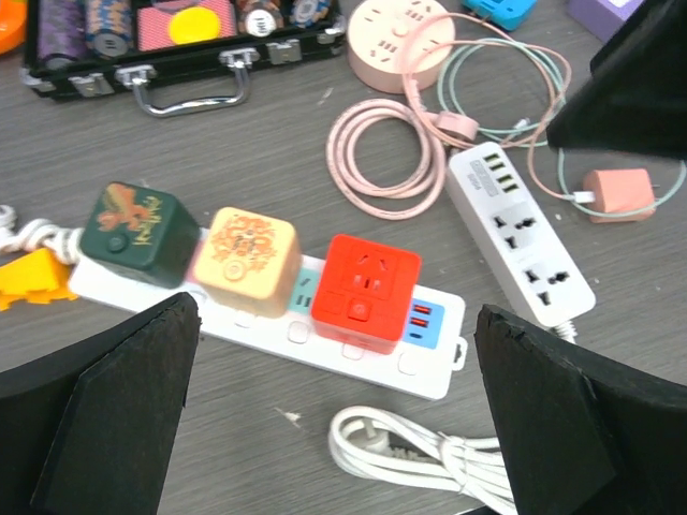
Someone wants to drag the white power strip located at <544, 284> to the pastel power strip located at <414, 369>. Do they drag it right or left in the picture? left
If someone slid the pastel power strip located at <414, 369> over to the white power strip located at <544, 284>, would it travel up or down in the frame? up
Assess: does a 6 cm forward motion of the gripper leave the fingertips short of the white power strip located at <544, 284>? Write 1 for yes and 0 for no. 1
